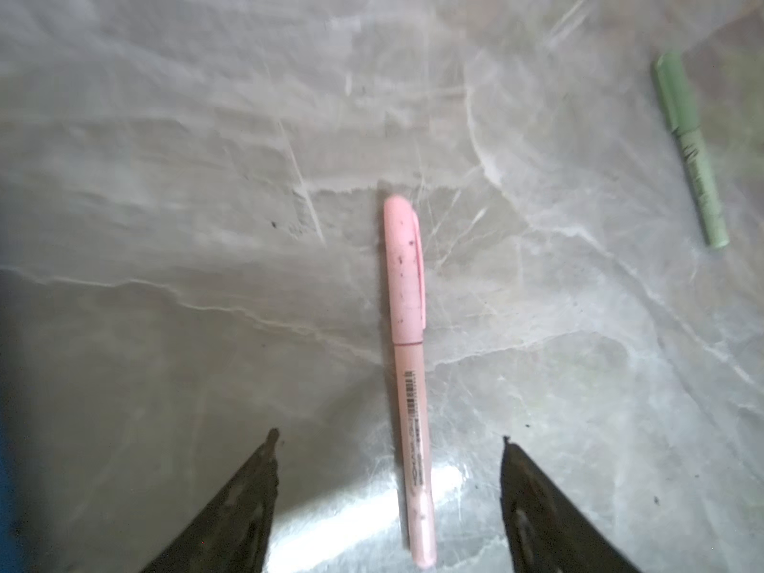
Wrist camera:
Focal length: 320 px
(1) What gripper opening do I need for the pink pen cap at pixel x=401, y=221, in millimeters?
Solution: Around 16 mm across.
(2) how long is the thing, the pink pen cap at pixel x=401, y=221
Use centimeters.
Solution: I'd guess 5.9 cm.
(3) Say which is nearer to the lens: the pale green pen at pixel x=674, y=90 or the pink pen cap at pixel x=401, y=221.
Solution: It looks like the pink pen cap is nearer.
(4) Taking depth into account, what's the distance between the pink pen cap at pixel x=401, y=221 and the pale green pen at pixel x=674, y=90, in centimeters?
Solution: My estimate is 24.5 cm.
